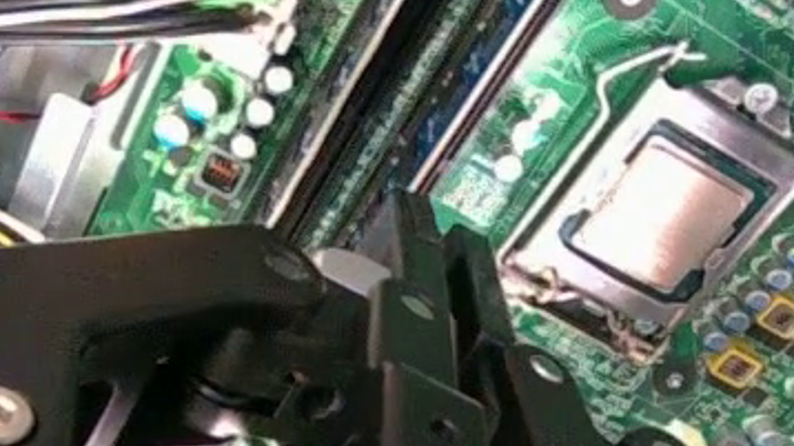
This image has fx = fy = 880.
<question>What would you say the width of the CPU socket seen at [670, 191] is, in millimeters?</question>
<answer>~66 millimeters.</answer>
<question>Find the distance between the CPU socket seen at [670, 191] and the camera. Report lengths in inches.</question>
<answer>~8.0 inches.</answer>
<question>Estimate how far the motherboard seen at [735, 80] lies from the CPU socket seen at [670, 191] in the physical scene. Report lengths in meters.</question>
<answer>~0.028 meters.</answer>
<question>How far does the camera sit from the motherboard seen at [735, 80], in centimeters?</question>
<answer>~19.2 centimeters.</answer>
